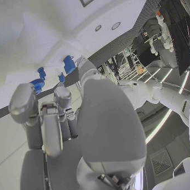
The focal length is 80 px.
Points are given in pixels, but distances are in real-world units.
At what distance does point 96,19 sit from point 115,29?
0.081m

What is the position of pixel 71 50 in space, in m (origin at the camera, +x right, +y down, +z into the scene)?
(-0.046, -0.072, 0.135)

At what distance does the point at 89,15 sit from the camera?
0.079m

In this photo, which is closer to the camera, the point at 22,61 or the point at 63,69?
the point at 22,61

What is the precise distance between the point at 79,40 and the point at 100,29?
1.70 inches

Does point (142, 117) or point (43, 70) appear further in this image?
point (142, 117)

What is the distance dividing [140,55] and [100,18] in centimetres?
354.8

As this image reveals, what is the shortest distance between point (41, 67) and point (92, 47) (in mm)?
130

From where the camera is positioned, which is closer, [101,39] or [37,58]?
[37,58]

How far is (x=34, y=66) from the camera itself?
3.86 inches

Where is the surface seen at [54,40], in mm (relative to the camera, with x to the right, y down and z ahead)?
(-55, -62, 85)

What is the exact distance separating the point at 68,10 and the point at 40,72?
10.9 cm

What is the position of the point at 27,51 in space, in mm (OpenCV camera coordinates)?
(-83, -44, 63)

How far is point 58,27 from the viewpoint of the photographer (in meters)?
0.069

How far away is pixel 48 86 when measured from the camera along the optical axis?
24.2 cm

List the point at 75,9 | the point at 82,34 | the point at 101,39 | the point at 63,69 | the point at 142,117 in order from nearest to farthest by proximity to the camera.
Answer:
the point at 75,9
the point at 82,34
the point at 101,39
the point at 63,69
the point at 142,117

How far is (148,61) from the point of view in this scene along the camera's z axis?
2639mm

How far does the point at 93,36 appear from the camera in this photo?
13.7 centimetres

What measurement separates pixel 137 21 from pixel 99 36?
7.11 inches

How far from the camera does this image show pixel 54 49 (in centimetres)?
10.0

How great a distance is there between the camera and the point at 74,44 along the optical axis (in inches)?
4.90

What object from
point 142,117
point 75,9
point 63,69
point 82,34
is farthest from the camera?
point 142,117

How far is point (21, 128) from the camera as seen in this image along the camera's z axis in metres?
0.654
